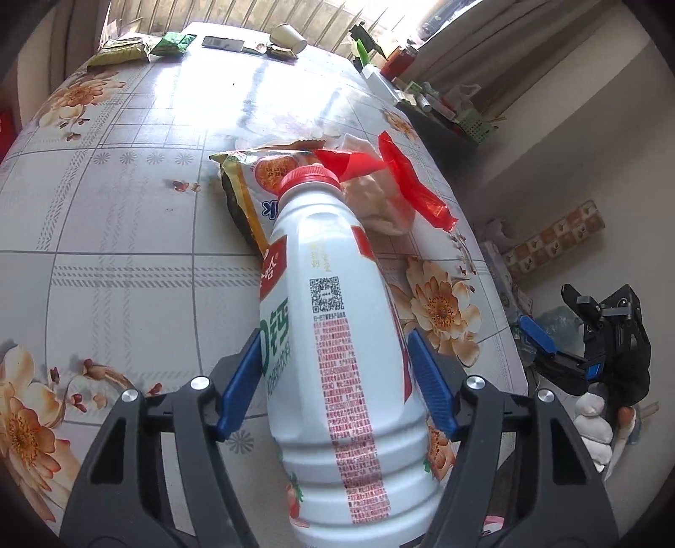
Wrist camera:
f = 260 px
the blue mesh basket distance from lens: Can't see any blue mesh basket.
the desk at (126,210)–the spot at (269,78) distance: 0.276 m.
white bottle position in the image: (337,337)
